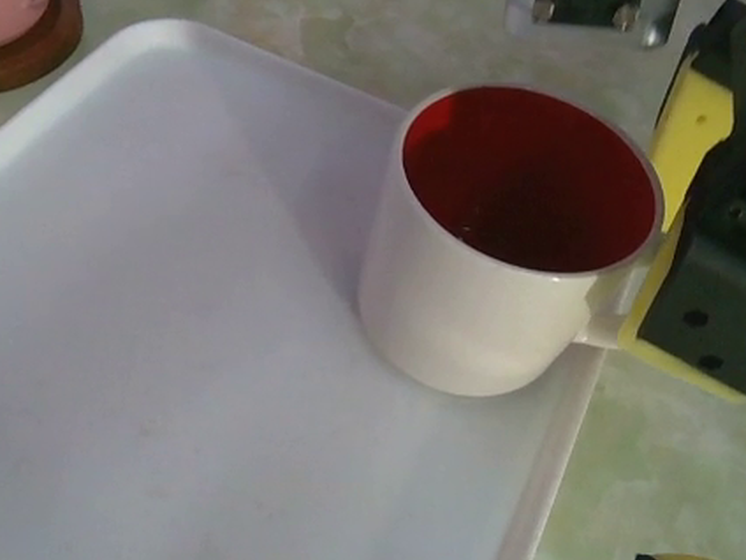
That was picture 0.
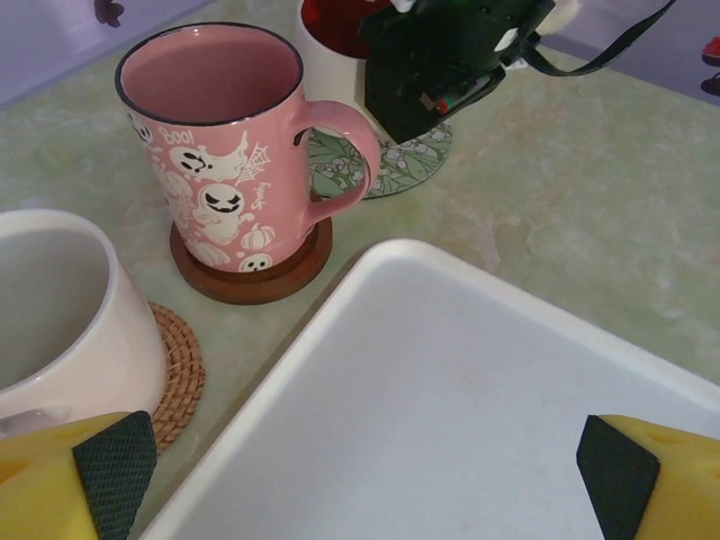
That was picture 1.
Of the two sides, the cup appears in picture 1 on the left.
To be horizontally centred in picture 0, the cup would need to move left.
